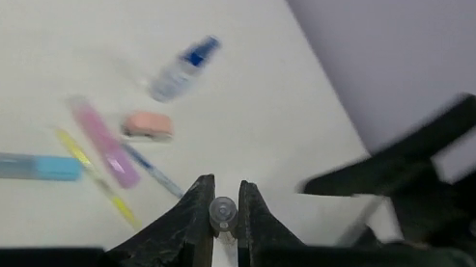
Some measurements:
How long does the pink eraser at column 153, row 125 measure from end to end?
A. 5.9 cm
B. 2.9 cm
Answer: A. 5.9 cm
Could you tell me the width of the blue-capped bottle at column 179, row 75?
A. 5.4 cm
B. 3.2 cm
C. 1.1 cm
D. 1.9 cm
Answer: B. 3.2 cm
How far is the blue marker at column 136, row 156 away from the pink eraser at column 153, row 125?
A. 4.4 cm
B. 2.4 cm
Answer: A. 4.4 cm
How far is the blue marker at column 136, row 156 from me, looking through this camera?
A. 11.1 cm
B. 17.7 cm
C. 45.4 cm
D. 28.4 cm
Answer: C. 45.4 cm
